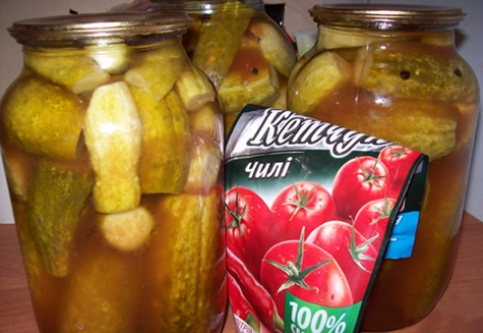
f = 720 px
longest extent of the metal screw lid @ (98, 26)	8.9 cm
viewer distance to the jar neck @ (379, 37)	41.6 cm
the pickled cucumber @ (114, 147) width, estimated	2.7 cm
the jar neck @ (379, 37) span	8.0 cm
